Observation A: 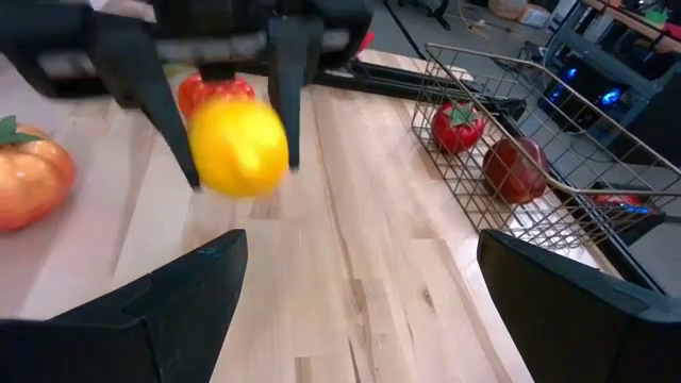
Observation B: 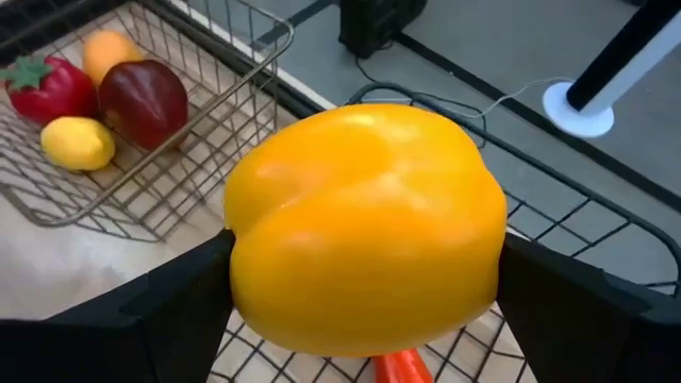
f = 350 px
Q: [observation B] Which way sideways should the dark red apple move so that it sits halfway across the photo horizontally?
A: right
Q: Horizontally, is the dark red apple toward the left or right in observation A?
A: right
